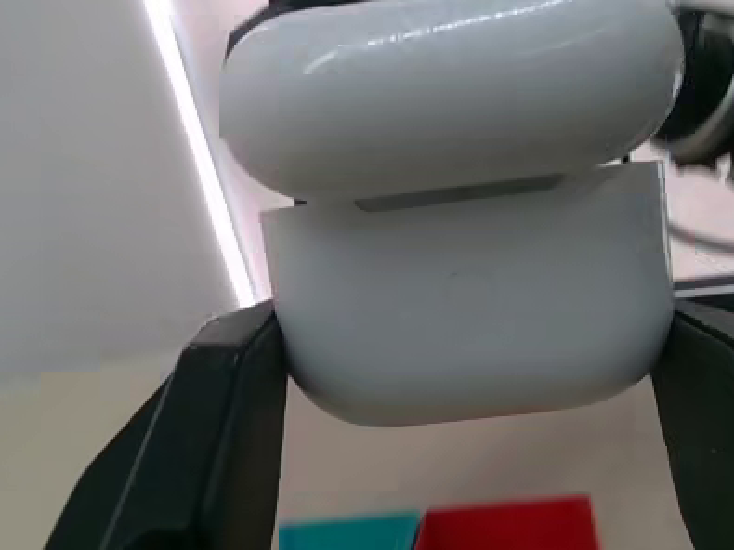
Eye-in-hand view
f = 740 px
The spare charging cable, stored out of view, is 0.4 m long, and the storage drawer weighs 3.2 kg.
Question: Depth reading at the point at column 327, row 229? No need to be exact.
Answer: roughly 9 cm

Question: what is distance of the case near column 463, row 274 to the camera
No need to be exact.
Answer: roughly 9 cm

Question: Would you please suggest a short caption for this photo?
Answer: Gripper holding an open white case

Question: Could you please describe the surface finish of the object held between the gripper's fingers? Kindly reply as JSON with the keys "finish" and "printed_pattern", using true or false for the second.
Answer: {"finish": "smooth and glossy", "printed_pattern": false}

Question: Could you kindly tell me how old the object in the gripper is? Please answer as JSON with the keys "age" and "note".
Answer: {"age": null, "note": "The object's age can't be told from the photo."}

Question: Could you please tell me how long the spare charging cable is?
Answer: 0.4 m

